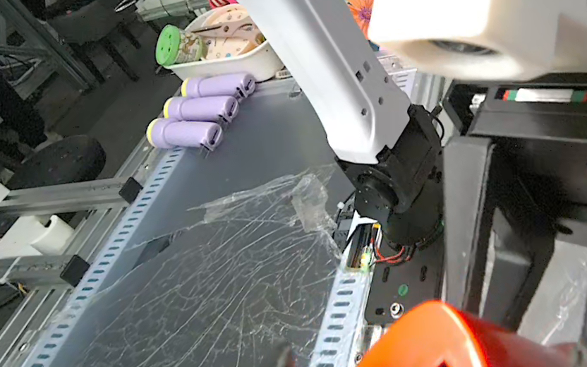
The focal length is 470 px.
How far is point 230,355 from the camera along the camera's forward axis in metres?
0.549

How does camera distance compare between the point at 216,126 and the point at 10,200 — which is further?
the point at 10,200

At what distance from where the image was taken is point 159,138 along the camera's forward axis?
85.9cm

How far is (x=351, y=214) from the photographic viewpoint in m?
0.574

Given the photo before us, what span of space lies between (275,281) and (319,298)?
6.6 centimetres

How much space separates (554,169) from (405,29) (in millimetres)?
83

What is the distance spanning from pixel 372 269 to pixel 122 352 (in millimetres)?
302

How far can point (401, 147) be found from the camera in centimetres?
40.6

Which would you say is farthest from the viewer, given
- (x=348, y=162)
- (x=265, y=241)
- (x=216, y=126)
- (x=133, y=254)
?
(x=216, y=126)

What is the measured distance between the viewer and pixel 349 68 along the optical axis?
13.86 inches

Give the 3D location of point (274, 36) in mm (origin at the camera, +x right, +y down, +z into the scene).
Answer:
(-12, -99, 343)

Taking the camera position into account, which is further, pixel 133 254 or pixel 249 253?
pixel 133 254

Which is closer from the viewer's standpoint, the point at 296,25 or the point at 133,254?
the point at 296,25

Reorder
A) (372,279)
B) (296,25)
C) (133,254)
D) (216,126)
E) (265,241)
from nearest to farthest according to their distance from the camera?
(296,25) < (372,279) < (265,241) < (133,254) < (216,126)

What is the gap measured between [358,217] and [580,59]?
0.459 metres

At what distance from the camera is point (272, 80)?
86.0 cm

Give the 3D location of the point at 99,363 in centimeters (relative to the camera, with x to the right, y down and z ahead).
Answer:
(-19.9, 17.6, 64.1)

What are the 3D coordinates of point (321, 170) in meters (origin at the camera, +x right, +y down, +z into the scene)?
(0.042, -0.019, 0.650)

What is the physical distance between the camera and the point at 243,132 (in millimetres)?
800

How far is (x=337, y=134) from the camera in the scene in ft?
1.287

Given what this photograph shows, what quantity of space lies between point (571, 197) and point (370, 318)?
13.70 inches

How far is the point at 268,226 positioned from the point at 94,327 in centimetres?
22.9

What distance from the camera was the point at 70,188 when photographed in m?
0.915
